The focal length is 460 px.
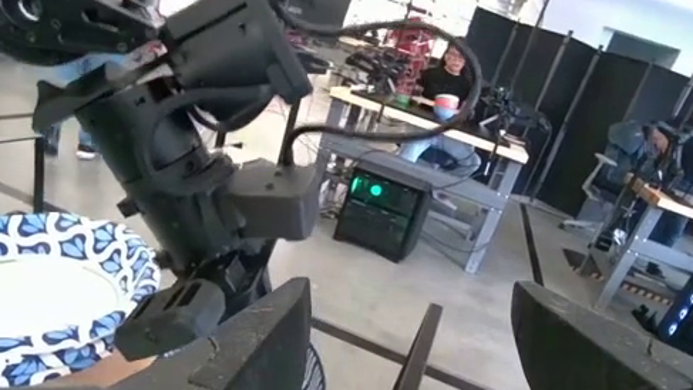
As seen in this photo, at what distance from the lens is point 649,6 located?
14.537 feet

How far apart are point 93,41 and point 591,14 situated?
5.382 metres

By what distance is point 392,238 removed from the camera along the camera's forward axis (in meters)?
2.975

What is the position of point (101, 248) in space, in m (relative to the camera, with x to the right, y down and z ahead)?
(-0.226, 0.050, 0.435)

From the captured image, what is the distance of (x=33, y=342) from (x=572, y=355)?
34.4 cm

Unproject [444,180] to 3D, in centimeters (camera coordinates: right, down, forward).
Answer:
(67.1, -9.9, 310.8)

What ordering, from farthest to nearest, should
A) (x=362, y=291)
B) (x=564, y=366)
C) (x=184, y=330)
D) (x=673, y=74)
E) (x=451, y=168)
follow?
(x=673, y=74)
(x=451, y=168)
(x=362, y=291)
(x=184, y=330)
(x=564, y=366)

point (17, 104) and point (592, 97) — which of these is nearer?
point (17, 104)

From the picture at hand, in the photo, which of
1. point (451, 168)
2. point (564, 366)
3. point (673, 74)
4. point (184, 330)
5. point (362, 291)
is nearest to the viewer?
point (564, 366)

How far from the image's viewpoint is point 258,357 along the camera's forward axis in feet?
0.227

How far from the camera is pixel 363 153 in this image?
318.2cm

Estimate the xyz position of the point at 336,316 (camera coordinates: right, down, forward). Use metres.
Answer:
(-0.045, 0.588, 2.199)

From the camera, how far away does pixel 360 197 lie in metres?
3.013

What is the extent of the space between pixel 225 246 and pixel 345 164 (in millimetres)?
2938

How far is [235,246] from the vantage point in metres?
0.293

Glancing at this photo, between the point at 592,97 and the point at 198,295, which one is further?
the point at 592,97

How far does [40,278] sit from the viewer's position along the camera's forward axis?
416 millimetres

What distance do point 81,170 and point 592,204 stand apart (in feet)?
15.223

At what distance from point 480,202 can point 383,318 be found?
4.030 feet

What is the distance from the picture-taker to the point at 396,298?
2530 mm

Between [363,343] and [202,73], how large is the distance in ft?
6.395

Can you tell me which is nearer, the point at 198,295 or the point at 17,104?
the point at 198,295

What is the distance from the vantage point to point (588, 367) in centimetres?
7.0
